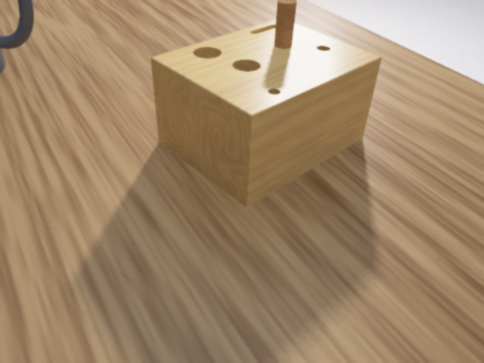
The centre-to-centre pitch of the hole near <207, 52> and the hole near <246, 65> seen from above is 2.7 centimeters.
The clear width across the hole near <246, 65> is 1.6 centimeters.
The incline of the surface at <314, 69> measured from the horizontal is 0°.
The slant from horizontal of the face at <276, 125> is 90°.
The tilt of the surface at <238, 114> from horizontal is 89°.
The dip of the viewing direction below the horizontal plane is 39°.
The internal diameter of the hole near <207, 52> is 1.7 centimeters.
